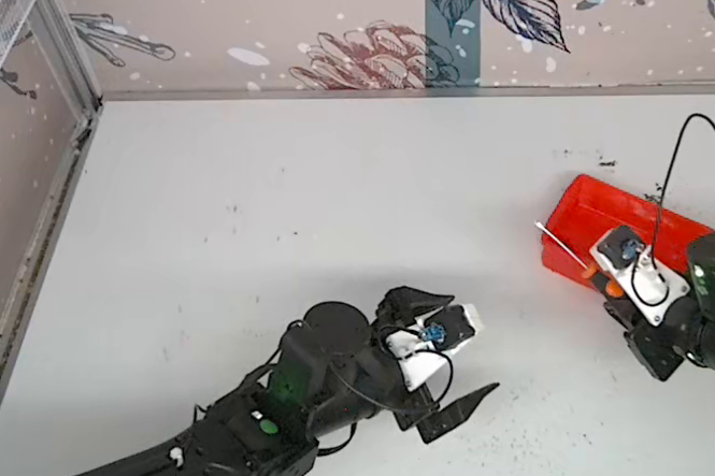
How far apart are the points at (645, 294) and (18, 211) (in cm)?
90.5
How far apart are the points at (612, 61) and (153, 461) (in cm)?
91.9
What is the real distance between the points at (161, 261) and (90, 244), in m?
0.11
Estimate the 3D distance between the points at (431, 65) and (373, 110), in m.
0.12
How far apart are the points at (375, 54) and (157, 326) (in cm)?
51.9
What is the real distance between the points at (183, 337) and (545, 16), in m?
0.69
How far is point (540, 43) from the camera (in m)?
1.22
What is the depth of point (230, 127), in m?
1.22
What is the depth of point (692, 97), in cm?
125.0
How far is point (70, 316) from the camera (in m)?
1.01
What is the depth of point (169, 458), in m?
0.55
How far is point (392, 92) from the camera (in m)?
1.28
